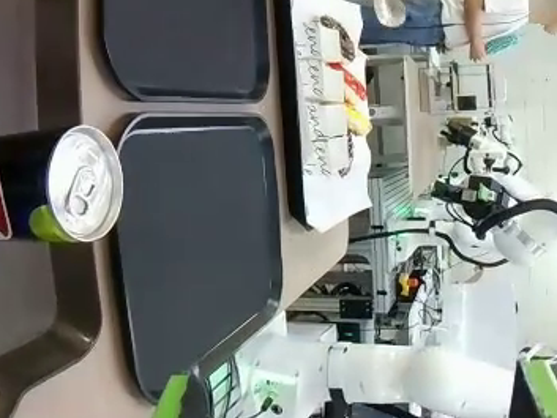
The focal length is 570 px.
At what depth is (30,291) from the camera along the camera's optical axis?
355mm

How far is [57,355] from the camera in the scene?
35.3 centimetres

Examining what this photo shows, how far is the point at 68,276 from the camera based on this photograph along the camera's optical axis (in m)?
0.379

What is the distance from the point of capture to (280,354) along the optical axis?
1.019 metres

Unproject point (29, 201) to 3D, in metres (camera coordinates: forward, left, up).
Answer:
(0.222, 0.103, 0.003)

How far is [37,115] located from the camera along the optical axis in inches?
14.21

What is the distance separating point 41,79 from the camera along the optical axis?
36.0 centimetres

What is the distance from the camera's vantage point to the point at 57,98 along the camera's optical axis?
1.191 ft

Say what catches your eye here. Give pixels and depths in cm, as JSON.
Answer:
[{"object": "drink can", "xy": [11, 190], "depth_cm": 22.5}]

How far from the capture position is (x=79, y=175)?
0.233 m
